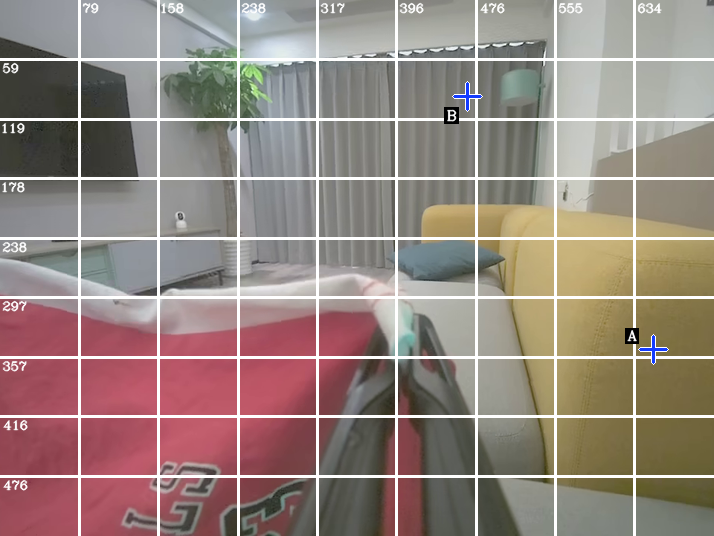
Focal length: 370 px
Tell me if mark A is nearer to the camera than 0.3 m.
No
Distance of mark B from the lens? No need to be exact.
3.6 m
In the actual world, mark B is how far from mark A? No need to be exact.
3.7 m
